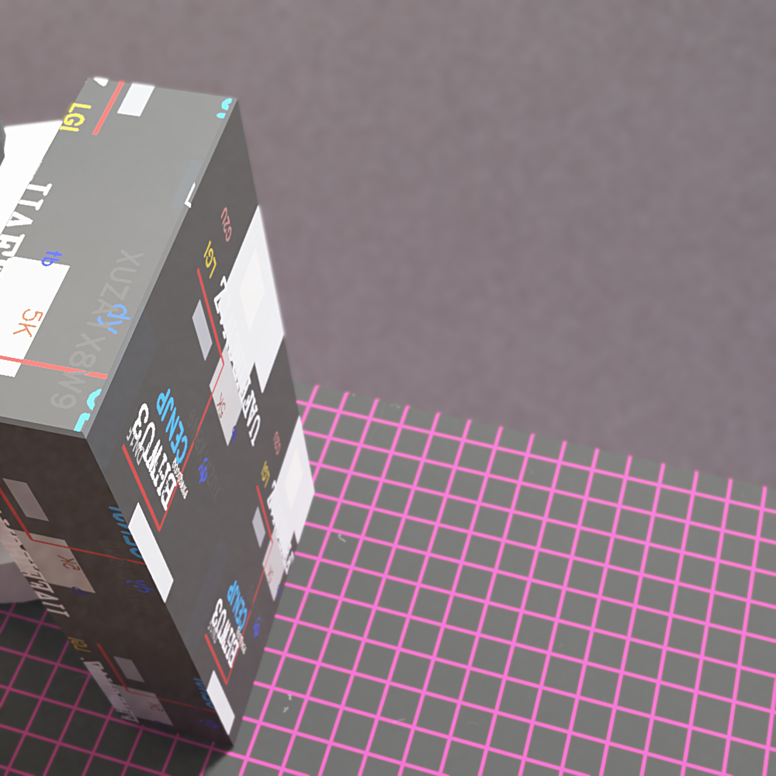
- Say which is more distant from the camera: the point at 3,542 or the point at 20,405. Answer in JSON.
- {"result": "point at 3,542"}
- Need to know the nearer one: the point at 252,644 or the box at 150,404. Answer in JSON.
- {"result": "box at 150,404"}
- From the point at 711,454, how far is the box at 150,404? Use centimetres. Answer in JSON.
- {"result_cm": 77.3}
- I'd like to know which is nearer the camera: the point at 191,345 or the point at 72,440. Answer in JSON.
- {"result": "point at 72,440"}
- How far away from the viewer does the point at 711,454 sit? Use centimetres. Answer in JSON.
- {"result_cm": 95.2}
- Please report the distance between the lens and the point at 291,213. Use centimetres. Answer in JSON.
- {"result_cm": 86.0}
